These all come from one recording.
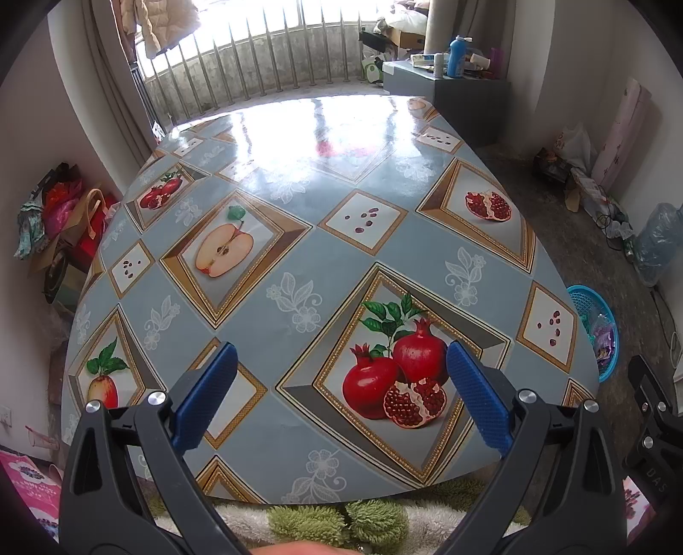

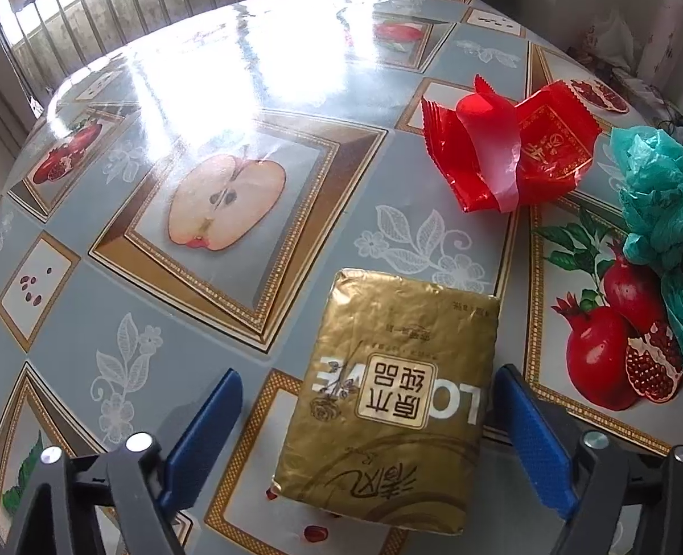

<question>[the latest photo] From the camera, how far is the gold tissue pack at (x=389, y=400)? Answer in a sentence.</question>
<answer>Looking through the camera, the gold tissue pack at (x=389, y=400) is about 90 mm away.</answer>
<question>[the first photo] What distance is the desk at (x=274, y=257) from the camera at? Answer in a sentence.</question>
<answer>The z-distance from the camera to the desk at (x=274, y=257) is 244 mm.</answer>
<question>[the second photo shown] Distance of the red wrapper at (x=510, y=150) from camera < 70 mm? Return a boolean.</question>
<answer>false</answer>
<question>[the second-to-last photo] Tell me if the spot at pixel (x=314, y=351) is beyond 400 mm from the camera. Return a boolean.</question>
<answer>false</answer>
